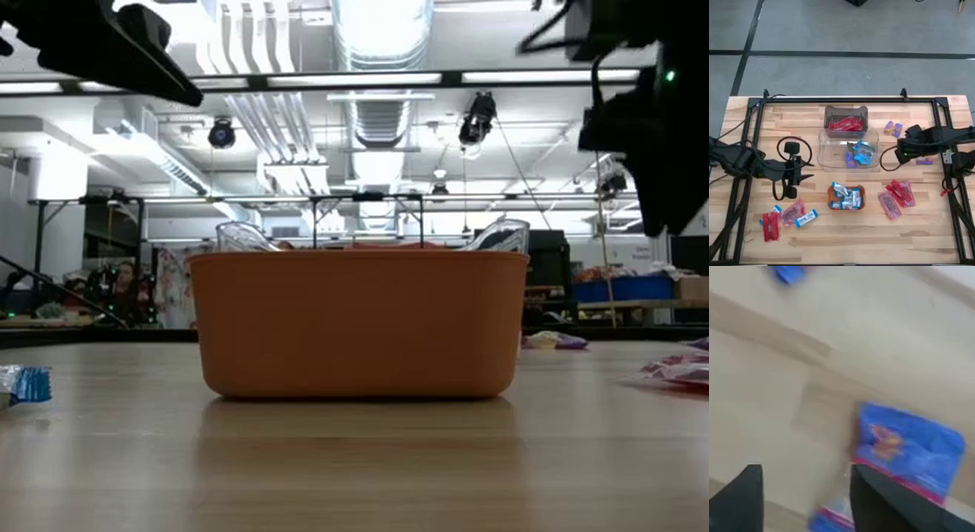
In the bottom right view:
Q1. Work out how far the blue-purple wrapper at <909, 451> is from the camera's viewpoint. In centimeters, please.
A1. 23.2 centimeters, roughly.

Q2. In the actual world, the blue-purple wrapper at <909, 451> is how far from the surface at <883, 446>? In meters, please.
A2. Somewhere around 0.017 meters.

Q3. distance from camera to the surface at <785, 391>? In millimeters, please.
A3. 218 millimeters from the camera.

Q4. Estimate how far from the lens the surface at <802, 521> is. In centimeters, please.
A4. It's about 21.6 centimeters away.

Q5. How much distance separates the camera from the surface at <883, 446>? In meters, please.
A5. I'd estimate 0.228 meters.

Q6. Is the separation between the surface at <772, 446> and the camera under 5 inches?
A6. no

